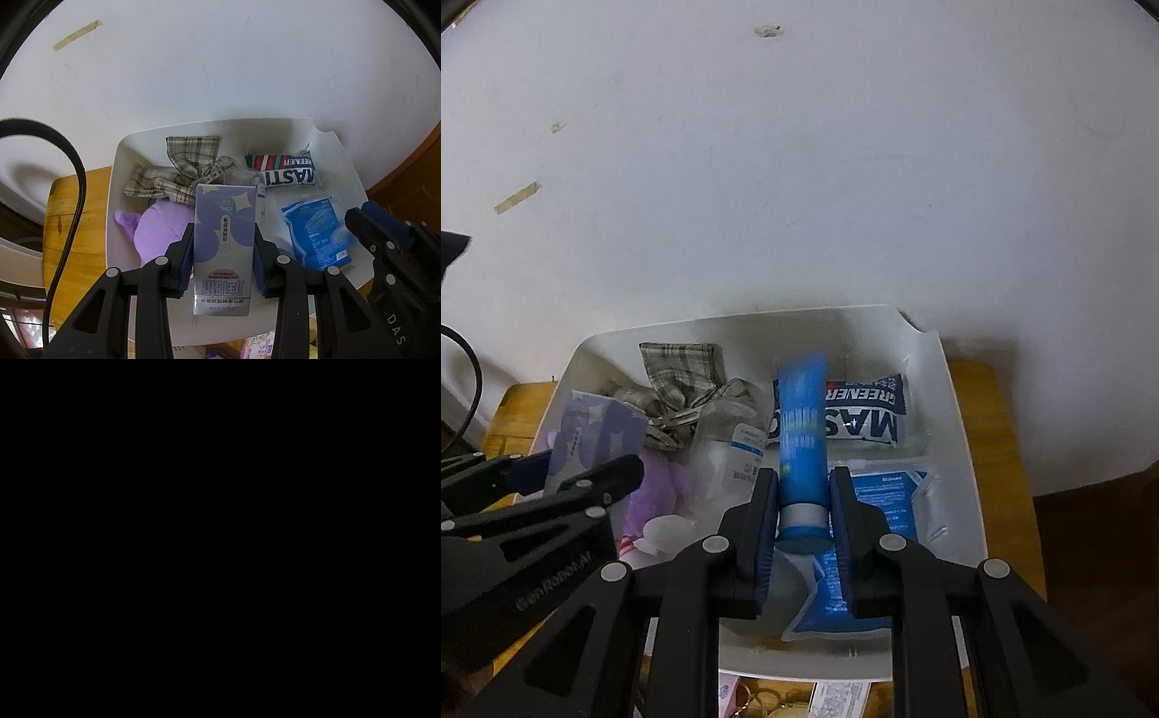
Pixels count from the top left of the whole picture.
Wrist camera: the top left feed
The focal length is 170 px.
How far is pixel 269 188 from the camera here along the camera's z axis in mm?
256

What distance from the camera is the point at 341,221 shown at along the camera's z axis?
7.81 inches

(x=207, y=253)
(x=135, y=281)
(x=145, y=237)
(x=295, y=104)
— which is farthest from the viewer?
(x=295, y=104)

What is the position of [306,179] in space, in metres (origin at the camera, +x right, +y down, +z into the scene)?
(0.141, -0.007, 0.252)

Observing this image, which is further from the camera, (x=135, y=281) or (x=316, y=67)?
(x=316, y=67)

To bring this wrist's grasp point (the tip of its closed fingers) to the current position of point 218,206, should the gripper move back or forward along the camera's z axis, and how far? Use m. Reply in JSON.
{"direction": "back", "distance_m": 0.034}

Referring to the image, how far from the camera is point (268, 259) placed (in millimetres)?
77

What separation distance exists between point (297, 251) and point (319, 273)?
0.15m

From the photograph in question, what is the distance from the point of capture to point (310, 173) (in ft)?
0.83

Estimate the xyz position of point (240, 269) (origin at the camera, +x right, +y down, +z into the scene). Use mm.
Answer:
(11, 47, 86)

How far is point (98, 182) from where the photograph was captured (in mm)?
244

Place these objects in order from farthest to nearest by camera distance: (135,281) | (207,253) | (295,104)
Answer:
1. (295,104)
2. (207,253)
3. (135,281)

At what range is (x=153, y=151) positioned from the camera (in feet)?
0.74

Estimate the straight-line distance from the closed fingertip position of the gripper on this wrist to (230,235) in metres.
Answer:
0.04

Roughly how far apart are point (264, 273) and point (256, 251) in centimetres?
1.9

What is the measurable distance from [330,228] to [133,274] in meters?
0.23

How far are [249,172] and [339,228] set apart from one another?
0.520 ft

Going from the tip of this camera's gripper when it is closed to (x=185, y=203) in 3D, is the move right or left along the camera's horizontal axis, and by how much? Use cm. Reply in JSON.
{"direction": "left", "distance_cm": 3.8}

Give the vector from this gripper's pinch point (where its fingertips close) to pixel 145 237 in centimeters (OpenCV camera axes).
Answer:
(-7.8, 2.2, 3.1)

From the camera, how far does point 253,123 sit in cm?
22.5

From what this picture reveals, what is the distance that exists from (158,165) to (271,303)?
25.2 centimetres

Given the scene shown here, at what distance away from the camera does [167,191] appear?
17.8 centimetres

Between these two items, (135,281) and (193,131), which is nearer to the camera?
(135,281)

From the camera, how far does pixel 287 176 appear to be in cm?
25.4

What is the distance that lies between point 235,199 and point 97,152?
264 mm

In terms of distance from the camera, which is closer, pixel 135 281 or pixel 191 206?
pixel 135 281

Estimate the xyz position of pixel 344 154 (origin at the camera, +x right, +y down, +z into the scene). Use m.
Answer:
(0.189, -0.045, 0.204)
